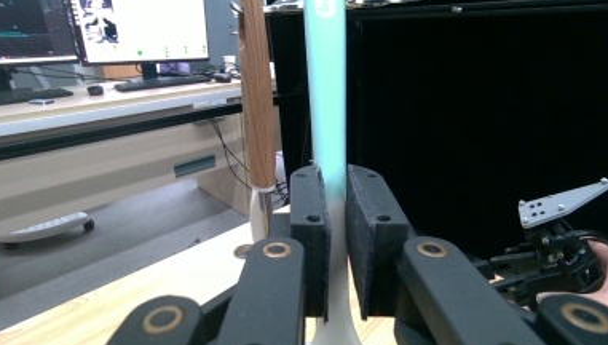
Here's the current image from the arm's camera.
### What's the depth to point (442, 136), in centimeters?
roughly 105.2 cm

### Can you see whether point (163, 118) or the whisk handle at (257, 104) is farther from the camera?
point (163, 118)

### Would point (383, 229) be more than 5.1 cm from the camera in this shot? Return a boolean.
true

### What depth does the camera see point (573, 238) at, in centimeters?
roughly 33.6 cm

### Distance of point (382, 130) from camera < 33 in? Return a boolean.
false

